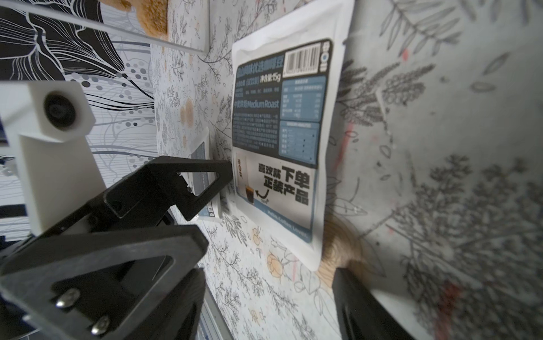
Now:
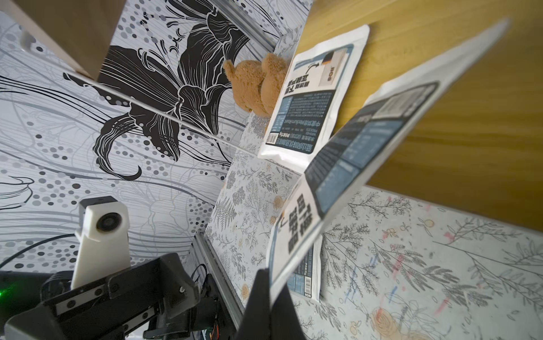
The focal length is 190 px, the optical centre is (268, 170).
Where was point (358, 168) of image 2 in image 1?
moved
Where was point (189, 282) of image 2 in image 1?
moved
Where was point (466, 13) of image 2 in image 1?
out of view
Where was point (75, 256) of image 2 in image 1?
hidden
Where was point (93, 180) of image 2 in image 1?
out of view
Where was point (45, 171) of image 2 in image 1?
out of view
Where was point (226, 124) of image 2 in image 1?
[129, 50]
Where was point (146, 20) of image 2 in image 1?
out of view
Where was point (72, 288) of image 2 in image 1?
moved
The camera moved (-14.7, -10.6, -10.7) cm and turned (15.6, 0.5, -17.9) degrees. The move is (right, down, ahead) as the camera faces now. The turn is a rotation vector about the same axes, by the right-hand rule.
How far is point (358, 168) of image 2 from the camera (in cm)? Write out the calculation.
In image 1: it moved, so can't triangulate
Depth ≈ 6.8 cm
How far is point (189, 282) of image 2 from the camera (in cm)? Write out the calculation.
In image 1: it moved, so can't triangulate
Depth ≈ 20.6 cm
